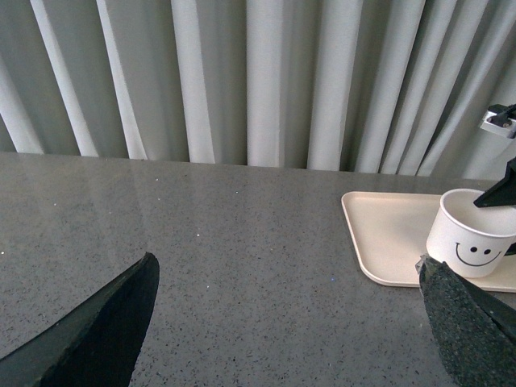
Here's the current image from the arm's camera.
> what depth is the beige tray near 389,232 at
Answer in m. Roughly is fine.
0.51 metres
